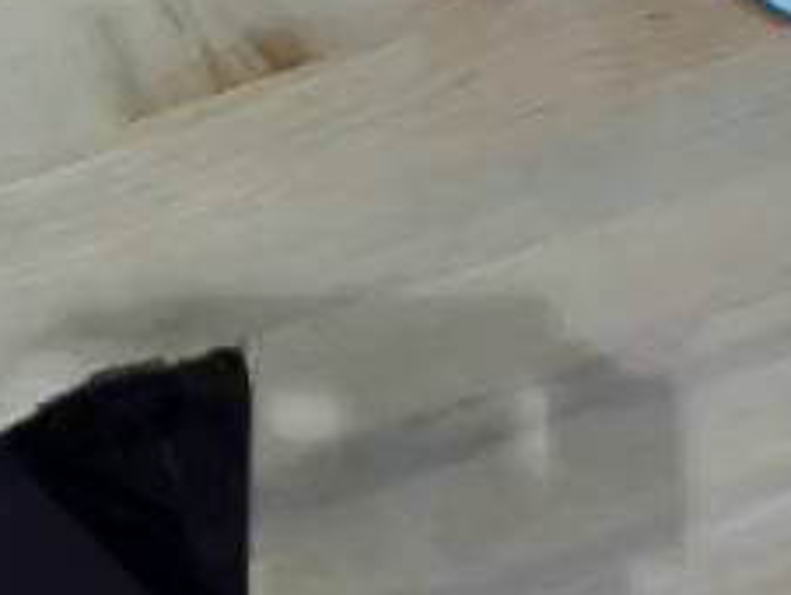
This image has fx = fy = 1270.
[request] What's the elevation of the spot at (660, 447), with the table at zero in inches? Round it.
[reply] 0
